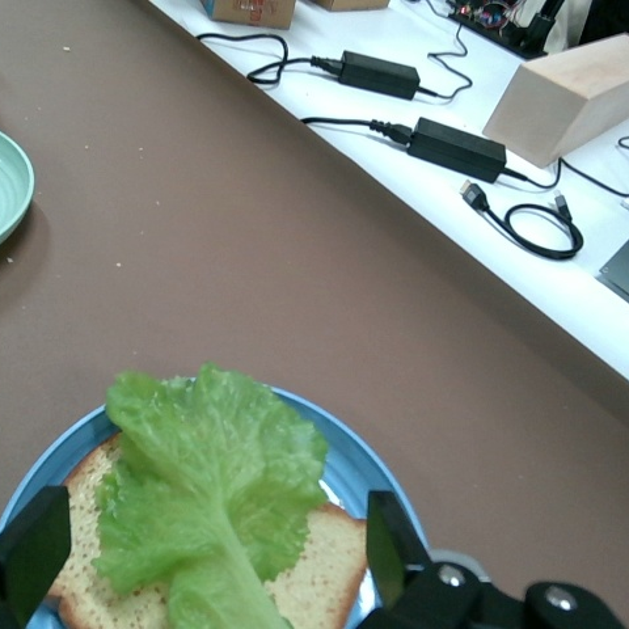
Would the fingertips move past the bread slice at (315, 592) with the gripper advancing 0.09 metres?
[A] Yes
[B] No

A

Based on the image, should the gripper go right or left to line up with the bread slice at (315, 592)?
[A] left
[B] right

B

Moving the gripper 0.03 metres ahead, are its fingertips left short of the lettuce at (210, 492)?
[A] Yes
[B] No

A

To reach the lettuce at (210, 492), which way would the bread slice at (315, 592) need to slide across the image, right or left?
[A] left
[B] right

A

